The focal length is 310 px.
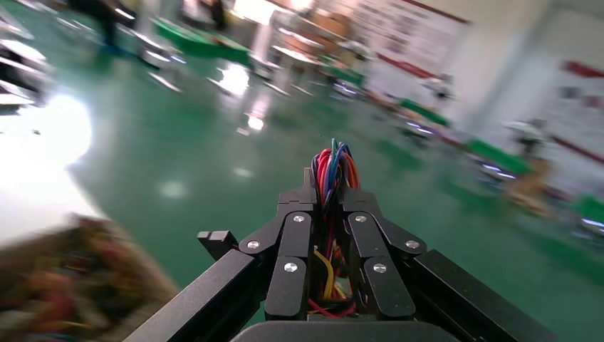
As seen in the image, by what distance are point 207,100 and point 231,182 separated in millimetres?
1396

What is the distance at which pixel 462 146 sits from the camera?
4879mm

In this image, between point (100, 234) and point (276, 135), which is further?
point (276, 135)

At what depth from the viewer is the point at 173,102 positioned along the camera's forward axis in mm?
2961

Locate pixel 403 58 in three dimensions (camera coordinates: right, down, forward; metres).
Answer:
(1.568, -1.826, 4.894)

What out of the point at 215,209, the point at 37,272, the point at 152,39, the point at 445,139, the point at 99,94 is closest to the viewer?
the point at 37,272

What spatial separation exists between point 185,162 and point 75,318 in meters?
1.936

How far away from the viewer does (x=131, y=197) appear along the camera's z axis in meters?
1.783

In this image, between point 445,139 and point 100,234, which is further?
point 445,139

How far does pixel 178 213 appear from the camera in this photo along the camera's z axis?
1.813m

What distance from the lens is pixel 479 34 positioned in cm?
437.2

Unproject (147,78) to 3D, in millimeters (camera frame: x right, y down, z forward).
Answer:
(-1636, -1002, 3214)

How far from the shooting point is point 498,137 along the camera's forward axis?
4.621 metres

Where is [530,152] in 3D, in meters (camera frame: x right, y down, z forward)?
(3.281, -0.311, 4.473)

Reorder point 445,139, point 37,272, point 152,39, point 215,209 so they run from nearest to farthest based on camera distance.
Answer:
point 37,272
point 215,209
point 152,39
point 445,139

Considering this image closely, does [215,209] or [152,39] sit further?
[152,39]

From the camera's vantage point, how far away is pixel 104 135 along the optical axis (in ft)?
7.136

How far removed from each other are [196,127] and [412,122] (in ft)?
11.982

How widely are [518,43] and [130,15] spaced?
16.248 feet

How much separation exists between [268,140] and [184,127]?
0.770 meters

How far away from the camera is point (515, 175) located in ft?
15.152

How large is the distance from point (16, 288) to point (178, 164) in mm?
1857

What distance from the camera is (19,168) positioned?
33.05 inches
